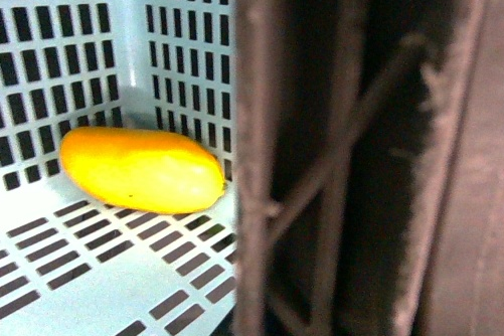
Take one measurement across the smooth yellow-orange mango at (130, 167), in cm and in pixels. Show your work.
Actual span ≈ 11.6 cm
Edges: (59, 159), (226, 180)
Apparent span = sqrt((226 - 59)^2 + (180 - 159)^2) = 168 px
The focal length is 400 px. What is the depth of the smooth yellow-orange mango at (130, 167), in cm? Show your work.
Distance = focal length * actual span / apparent span = 400 * 11.6 / 168 = 27.6 cm
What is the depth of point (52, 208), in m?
0.290
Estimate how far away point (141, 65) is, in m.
0.311
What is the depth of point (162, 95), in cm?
31.2
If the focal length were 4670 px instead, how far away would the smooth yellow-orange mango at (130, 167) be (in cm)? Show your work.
Distance = focal length * actual span / apparent span = 4670 * 11.6 / 168 = 322.5 cm
